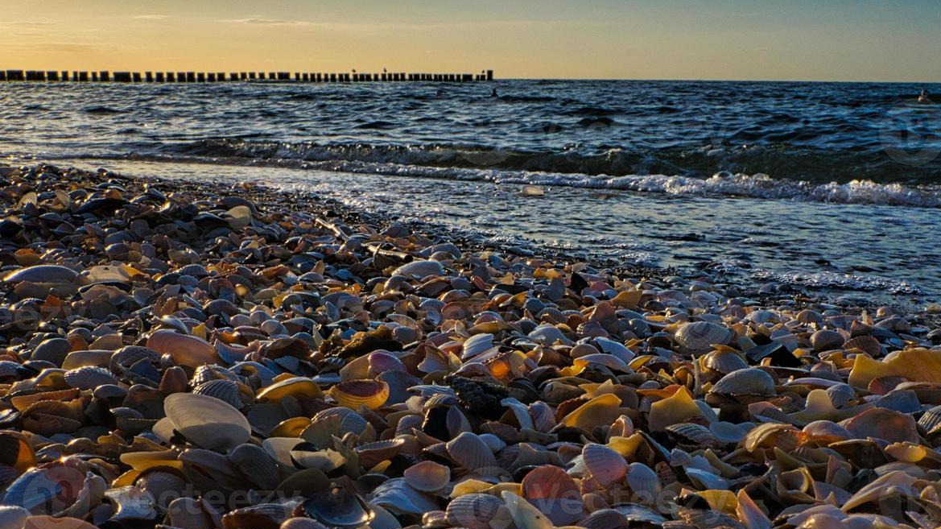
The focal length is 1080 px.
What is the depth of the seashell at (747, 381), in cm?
65.3
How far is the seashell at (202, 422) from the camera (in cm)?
51.2
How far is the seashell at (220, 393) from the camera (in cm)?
57.0
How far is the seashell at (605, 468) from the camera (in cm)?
50.7
